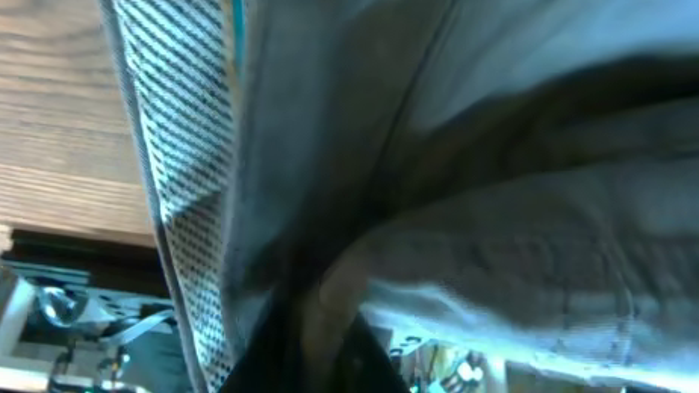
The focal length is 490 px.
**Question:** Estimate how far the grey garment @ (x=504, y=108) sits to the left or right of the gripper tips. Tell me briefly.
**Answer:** Estimate: 4.9 centimeters to the right.

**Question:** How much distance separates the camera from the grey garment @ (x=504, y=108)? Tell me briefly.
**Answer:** About 12.8 centimeters.

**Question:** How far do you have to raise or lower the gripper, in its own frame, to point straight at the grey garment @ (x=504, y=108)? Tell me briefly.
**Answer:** About 2.6 centimeters up.

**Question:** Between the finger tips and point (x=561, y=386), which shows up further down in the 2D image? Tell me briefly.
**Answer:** In the 2D image, point (x=561, y=386) appears further down.

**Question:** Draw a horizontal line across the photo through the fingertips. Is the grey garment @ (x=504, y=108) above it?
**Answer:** Yes.

